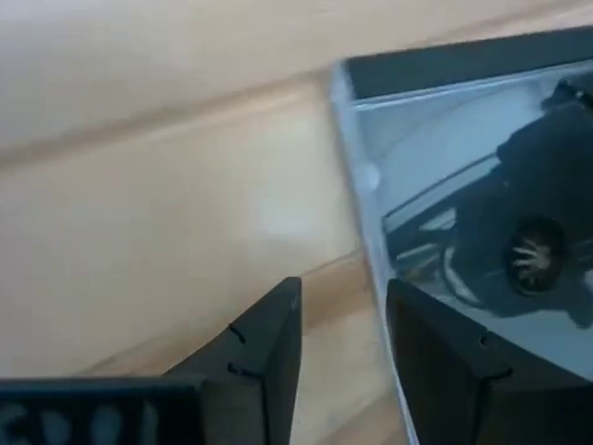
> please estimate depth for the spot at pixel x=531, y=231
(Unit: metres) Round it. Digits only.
0.14
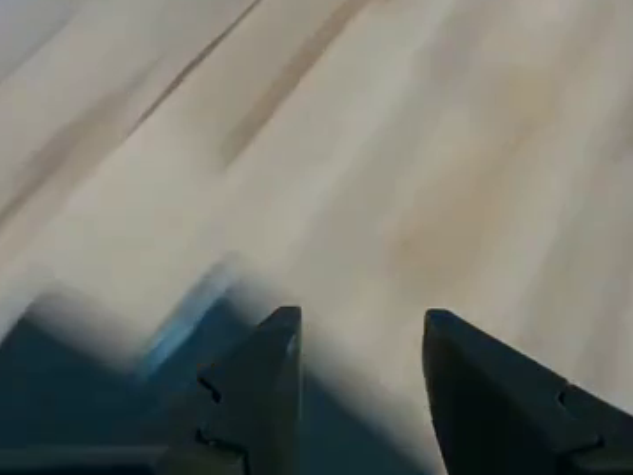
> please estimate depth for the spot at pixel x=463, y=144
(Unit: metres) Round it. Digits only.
0.34
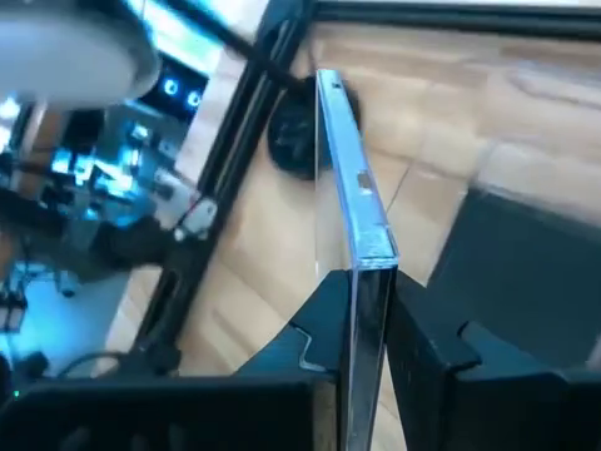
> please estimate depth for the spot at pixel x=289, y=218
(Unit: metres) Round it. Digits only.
0.50
